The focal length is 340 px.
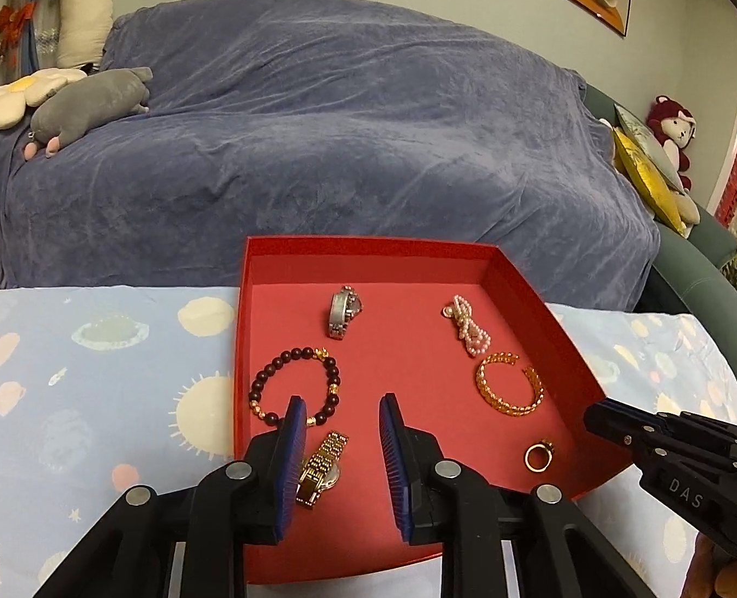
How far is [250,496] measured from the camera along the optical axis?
0.065 meters

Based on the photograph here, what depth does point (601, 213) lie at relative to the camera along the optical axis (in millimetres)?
829

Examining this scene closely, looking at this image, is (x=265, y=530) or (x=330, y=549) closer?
(x=265, y=530)

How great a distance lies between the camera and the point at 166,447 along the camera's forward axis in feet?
0.530

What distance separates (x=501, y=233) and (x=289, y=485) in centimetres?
81.3

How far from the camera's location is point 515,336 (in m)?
0.296

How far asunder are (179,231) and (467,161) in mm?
696

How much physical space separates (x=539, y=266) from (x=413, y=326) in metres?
0.693

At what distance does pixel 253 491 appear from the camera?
0.066 metres

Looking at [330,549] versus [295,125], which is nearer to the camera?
[330,549]

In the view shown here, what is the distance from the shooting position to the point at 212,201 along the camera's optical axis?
64.3cm

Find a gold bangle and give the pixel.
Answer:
[509,385]

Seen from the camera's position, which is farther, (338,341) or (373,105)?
(373,105)

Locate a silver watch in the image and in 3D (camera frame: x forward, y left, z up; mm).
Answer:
(344, 312), at (252, 18, -10)

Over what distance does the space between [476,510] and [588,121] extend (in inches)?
66.77

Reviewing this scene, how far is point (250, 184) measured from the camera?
643mm

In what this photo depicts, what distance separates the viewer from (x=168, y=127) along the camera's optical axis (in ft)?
2.154

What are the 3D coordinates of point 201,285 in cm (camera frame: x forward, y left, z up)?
(73.2, 39.4, 3.8)

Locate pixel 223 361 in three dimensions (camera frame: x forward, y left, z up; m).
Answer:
(0.220, 0.102, -0.043)

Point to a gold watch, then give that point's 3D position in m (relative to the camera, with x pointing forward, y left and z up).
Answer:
(324, 469), at (0.168, 0.024, -0.094)

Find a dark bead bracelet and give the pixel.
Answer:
(332, 372)

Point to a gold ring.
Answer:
(539,454)

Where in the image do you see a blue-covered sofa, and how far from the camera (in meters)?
(321, 138), 0.686 meters
